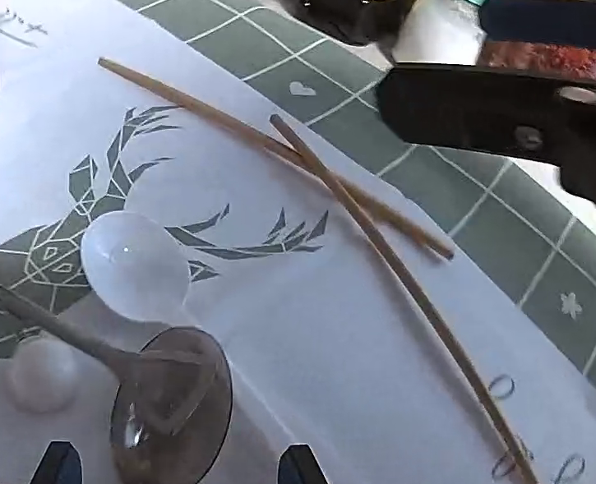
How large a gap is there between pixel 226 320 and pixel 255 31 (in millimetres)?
214

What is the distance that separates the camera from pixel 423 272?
8.67 inches

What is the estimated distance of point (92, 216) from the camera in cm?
18.4

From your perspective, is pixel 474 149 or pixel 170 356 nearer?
pixel 474 149

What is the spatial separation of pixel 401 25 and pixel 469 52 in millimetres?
54

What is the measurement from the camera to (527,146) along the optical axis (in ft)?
0.300

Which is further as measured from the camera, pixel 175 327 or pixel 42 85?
pixel 42 85

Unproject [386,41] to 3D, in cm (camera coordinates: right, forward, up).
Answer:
(7.8, 38.8, 16.3)

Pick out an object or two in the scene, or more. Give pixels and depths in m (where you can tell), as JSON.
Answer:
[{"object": "dark translucent spoon", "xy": [170, 413]}, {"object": "white plastic spoon", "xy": [134, 274], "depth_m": 0.169}]

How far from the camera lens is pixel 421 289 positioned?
0.679 feet

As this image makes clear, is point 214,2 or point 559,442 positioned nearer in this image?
point 559,442

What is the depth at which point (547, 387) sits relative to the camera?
0.205 meters

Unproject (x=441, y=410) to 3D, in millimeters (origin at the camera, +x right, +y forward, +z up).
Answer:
(56, 177, -60)

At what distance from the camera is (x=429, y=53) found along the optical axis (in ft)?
1.119

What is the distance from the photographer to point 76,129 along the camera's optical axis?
21.5cm

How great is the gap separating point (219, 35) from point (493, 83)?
0.245m

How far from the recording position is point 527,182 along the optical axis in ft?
0.892

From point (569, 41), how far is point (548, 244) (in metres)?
0.128
